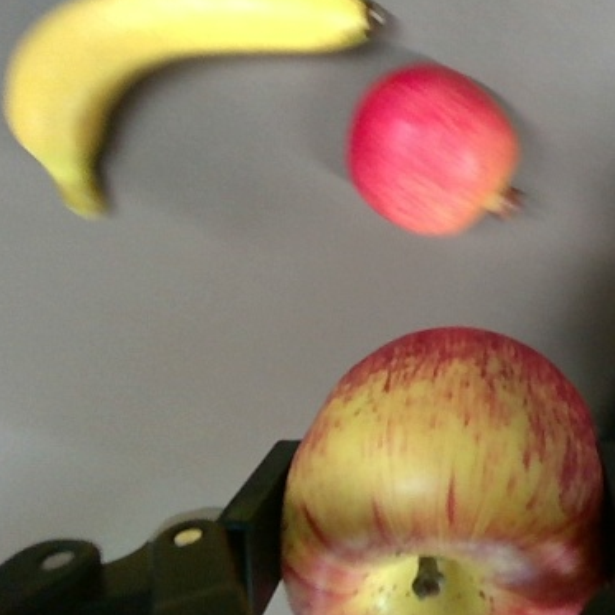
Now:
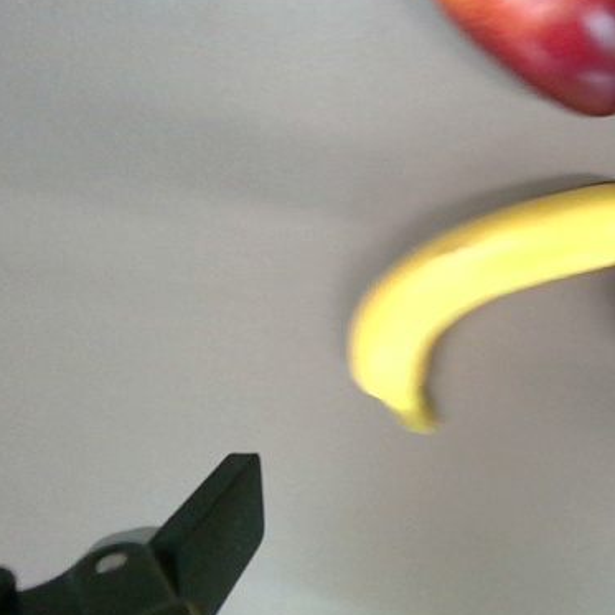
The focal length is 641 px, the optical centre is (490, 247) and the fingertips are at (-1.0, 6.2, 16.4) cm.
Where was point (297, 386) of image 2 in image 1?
out of view
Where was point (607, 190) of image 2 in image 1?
out of view
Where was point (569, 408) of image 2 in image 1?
[247, 218]
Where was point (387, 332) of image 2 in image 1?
[50, 73]
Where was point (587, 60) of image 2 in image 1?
out of view
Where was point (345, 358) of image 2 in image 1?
[3, 99]
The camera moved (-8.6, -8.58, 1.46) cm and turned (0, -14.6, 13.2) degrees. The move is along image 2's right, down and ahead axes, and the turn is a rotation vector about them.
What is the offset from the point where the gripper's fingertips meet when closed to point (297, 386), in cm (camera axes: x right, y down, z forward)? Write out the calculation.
Match in image 1: out of view, so can't triangulate
Depth ≈ 37.8 cm
Right of the camera = (x - centre x) · depth / focal length = (297 - 490) · 37.8 / 641 = -11.4 cm
Down from the camera = (y - centre y) · depth / focal length = (386 - 247) · 37.8 / 641 = 8.2 cm
Offset = (right, down, depth) - fingertips = (-11.4, 8.2, 37.8) - (-1.0, 6.2, 16.4) = (-10.4, 2.0, 21.4) cm
Is that point where the fingertips would close? no
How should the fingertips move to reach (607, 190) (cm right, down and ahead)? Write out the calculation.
Match in image 1: out of view, so can't triangulate
Depth ≈ 29.2 cm
Right of the camera = (x - centre x) · depth / focal length = (607 - 490) · 29.2 / 641 = 5.3 cm
Down from the camera = (y - centre y) · depth / focal length = (190 - 247) · 29.2 / 641 = -2.6 cm
Offset = (right, down, depth) - fingertips = (5.3, -2.6, 29.2) - (-1.0, 6.2, 16.4) = (6.3, -8.8, 12.8) cm
Is that point where the fingertips would close? no
